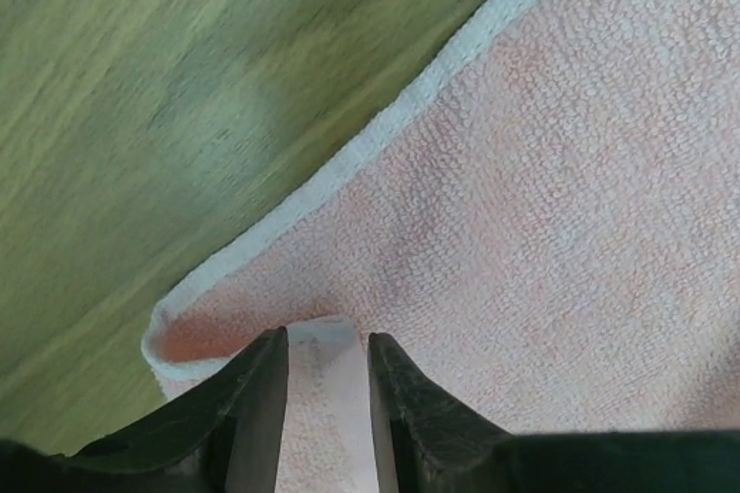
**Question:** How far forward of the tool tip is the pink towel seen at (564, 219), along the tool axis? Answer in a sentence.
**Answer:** Along where the gripper points, the separation between its tips and the pink towel is 2.8 centimeters.

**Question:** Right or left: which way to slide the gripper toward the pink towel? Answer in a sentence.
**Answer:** Aligning the TCP with the pink towel requires a shift to the right.

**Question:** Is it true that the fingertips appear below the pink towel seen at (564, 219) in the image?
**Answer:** Yes.

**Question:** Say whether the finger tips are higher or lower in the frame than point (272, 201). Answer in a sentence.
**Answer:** The finger tips are lower in the frame.

